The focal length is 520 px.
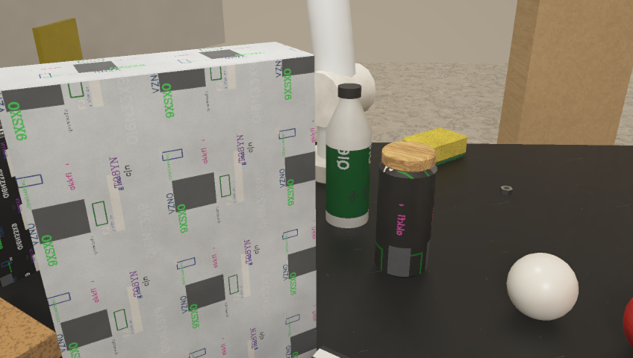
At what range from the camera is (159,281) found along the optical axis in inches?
14.01

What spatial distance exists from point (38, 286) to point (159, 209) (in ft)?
1.129

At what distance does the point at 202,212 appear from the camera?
353 millimetres

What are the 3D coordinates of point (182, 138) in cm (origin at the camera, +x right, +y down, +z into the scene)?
(-8.4, -2.5, 32.8)

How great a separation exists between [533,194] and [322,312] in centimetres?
43.0

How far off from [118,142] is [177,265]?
98 mm

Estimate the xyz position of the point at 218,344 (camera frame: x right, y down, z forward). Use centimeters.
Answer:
(-7.5, 12.7, 40.0)

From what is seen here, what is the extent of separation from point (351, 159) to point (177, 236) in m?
0.352

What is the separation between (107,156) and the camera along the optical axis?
309 millimetres

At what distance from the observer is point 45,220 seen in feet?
0.998

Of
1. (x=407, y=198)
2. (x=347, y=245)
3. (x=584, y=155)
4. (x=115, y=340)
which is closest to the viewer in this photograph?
(x=115, y=340)

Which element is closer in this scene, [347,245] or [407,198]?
[407,198]

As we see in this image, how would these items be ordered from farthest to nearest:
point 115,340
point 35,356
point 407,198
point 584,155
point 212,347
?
point 584,155 → point 407,198 → point 35,356 → point 212,347 → point 115,340

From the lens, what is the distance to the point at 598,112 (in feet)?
6.390

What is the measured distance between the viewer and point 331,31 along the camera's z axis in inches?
30.12

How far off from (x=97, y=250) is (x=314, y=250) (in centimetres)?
16.2

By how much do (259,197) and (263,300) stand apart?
89 millimetres

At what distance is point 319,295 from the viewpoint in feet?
1.874

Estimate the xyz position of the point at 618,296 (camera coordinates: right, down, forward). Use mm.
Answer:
(328, 128, 568)

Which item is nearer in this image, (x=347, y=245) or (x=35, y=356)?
(x=35, y=356)

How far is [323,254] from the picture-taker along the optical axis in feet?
2.124

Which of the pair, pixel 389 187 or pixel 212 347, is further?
pixel 389 187

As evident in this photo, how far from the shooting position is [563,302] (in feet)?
1.634
